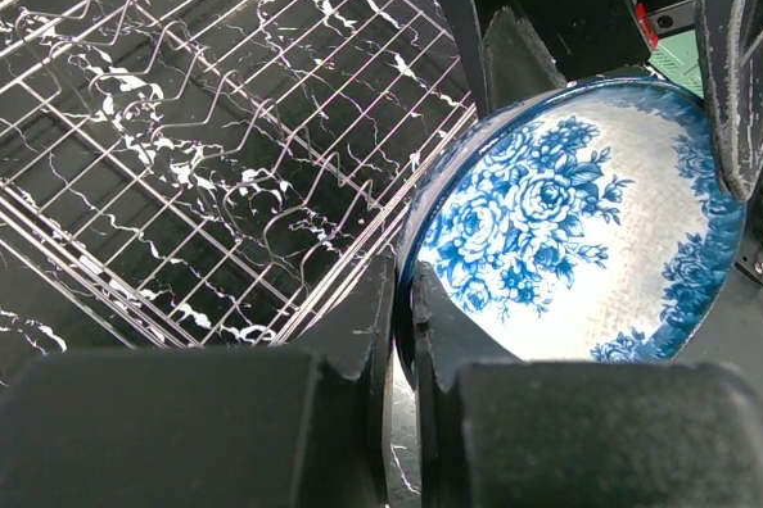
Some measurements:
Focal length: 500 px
- Would the gripper be moving away from the blue-flowered bowl at [574, 222] if it shifted to the right?
- No.
- To bring the dish rack at [233, 110] to the blue-flowered bowl at [574, 222], is the motion to the right or to the left in the image?
- Right.
- Using the dish rack at [233, 110] as the anchor, which vertical direction in the image is the blue-flowered bowl at [574, 222]? Answer up or down.
- Down.
